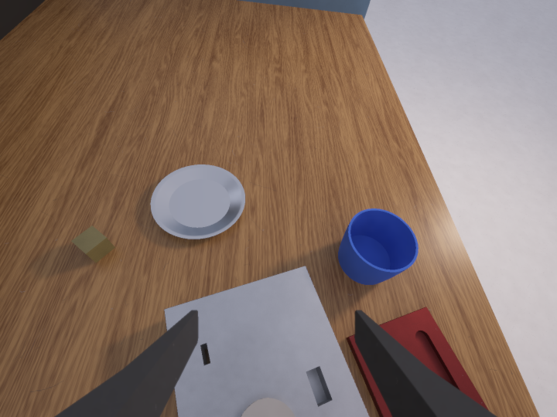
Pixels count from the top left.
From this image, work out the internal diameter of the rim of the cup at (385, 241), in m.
0.080

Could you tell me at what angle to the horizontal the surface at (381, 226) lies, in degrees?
85

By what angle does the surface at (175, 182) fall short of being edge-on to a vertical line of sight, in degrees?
65

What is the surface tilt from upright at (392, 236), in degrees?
6

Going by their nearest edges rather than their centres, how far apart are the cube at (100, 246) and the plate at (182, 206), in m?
0.057

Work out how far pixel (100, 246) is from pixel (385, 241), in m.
0.369

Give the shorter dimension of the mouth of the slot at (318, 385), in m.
0.015

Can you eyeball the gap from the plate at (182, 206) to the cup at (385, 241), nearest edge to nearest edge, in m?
0.144

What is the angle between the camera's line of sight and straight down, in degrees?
34

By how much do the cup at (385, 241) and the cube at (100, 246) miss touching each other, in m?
0.291

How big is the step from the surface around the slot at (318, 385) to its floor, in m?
0.020

